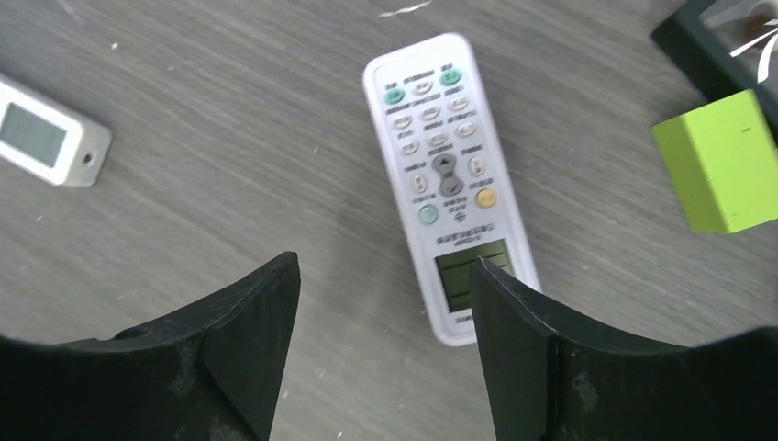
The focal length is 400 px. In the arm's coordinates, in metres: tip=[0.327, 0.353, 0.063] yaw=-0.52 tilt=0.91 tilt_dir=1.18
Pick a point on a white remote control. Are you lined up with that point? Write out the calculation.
White remote control: at (439, 140)
Spot straight below the gripper: (400, 258)
Offset right in the picture ~ 0.019 m
Offset up in the picture ~ 0.053 m
Picture right, in the arm's axes = (cos(yaw), sin(yaw)) = (cos(-0.52), sin(-0.52)) = (0.868, -0.497)
Picture up, in the arm's axes = (-sin(yaw), cos(yaw)) = (0.497, 0.868)
Move = offset right * picture right + offset up * picture up = 0.019 * (0.868, -0.497) + 0.053 * (0.497, 0.868) = (0.043, 0.037) m
Goal = tip + move = (0.327, 0.353) + (0.043, 0.037) = (0.370, 0.390) m
Distance to move = sqrt(0.043**2 + 0.037**2) = 0.057 m
Lined up (within 0.02 m)? 0.057 >= 0.02, so no
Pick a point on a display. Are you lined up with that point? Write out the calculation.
Display: at (30, 133)
Spot straight below the gripper: (400, 258)
Offset right in the picture ~ -0.189 m
Offset up in the picture ~ 0.062 m
Picture right, in the arm's axes = (cos(yaw), sin(yaw)) = (cos(-0.52), sin(-0.52)) = (0.868, -0.497)
Picture up, in the arm's axes = (-sin(yaw), cos(yaw)) = (0.497, 0.868)
Move = offset right * picture right + offset up * picture up = -0.189 * (0.868, -0.497) + 0.062 * (0.497, 0.868) = (-0.133, 0.148) m
Goal = tip + move = (0.327, 0.353) + (-0.133, 0.148) = (0.194, 0.501) m
Distance to move = sqrt((-0.133)**2 + 0.148**2) = 0.199 m
Lined up (within 0.02 m)? 0.199 >= 0.02, so no
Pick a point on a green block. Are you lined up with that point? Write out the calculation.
Green block: at (714, 141)
Spot straight below the gripper: (400, 258)
Offset right in the picture ~ 0.124 m
Offset up in the picture ~ 0.048 m
Picture right, in the arm's axes = (cos(yaw), sin(yaw)) = (cos(-0.52), sin(-0.52)) = (0.868, -0.497)
Picture up, in the arm's axes = (-sin(yaw), cos(yaw)) = (0.497, 0.868)
Move = offset right * picture right + offset up * picture up = 0.124 * (0.868, -0.497) + 0.048 * (0.497, 0.868) = (0.131, -0.020) m
Goal = tip + move = (0.327, 0.353) + (0.131, -0.020) = (0.458, 0.333) m
Distance to move = sqrt(0.131**2 + (-0.020)**2) = 0.133 m
Lined up (within 0.02 m)? 0.133 >= 0.02, so no
